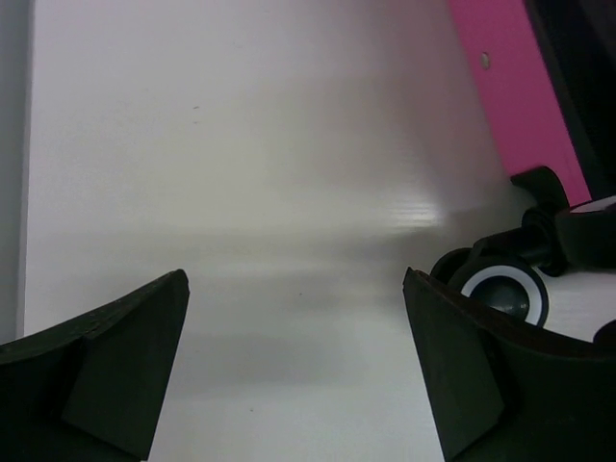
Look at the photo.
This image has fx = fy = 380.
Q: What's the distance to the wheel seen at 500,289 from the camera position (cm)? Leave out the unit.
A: 20.7
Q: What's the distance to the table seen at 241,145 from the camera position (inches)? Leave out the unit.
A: 10.5
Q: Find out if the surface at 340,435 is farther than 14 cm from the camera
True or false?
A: True
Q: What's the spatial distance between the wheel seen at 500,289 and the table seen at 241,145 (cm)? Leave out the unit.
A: 19.0
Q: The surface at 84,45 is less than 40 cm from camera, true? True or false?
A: True
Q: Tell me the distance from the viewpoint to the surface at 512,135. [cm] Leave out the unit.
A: 21.3
